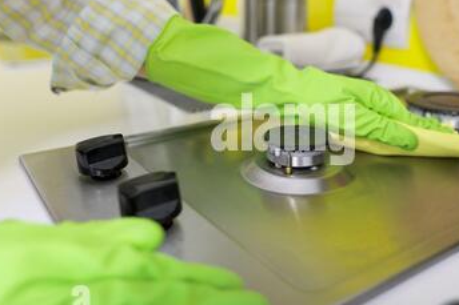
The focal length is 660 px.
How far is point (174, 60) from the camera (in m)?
0.637
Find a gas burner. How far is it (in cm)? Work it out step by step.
Pixel: (295, 164)
Edge pixels: (246, 161), (351, 175)
Apparent size = √((351 - 246)² + (175 - 161)²) = 106 px
Actual size ≈ 9.1 cm
Depth = focal length × actual size / apparent size = 660 × 9.1 / 106 = 56.7 cm
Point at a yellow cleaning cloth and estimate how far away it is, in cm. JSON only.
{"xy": [422, 151], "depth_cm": 61.8}
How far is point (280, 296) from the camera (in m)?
0.427
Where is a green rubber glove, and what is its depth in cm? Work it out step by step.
Pixel: (271, 80)
Edge pixels: (151, 48), (452, 131)
Apparent size = √((452 - 151)² + (131 - 48)²) = 312 px
Actual size ≈ 30.3 cm
Depth = focal length × actual size / apparent size = 660 × 30.3 / 312 = 64.1 cm
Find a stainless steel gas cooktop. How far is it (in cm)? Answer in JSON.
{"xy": [310, 204], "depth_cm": 52.9}
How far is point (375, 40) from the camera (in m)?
0.932
